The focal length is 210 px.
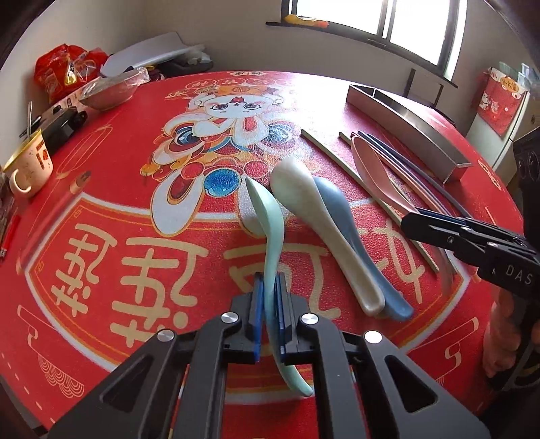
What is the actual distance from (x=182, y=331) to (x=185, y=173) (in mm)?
149

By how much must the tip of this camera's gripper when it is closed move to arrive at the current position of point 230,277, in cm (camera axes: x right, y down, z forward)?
(-2.5, 0.0, 0.4)

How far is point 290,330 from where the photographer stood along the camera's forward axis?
0.076 metres

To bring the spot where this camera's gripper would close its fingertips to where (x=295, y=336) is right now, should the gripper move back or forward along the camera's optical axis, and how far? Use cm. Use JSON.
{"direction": "back", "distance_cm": 5.7}

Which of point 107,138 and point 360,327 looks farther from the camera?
point 107,138

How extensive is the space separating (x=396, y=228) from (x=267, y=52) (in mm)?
1277

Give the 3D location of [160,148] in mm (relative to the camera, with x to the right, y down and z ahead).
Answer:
(-136, -96, 223)

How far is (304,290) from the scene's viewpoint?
0.430 feet

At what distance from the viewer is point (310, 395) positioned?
0.087m

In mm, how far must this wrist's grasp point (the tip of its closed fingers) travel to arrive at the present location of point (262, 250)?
24

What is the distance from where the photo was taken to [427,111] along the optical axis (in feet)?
1.571

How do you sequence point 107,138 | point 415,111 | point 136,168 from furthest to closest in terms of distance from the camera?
1. point 415,111
2. point 107,138
3. point 136,168

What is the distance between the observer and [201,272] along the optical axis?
0.135 metres

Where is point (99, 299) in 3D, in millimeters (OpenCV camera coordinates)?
(-129, 56, 112)

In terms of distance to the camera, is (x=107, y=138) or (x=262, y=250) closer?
(x=262, y=250)

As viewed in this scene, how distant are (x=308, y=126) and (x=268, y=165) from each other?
0.378ft

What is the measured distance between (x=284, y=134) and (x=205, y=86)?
29.2 centimetres

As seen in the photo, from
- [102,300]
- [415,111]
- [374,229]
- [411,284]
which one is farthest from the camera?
[415,111]

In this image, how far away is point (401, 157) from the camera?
23.6 centimetres

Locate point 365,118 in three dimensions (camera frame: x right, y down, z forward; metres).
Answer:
(0.178, -0.196, 0.316)

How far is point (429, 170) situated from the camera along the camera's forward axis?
0.235 metres

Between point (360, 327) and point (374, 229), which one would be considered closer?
point (360, 327)

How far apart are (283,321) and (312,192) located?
0.315 feet

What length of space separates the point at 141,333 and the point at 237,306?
0.076 metres

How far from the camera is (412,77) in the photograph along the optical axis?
93.8 cm

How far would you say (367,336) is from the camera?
6.6 centimetres

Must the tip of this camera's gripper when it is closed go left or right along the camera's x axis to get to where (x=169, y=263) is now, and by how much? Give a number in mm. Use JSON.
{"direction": "left", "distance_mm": 71}
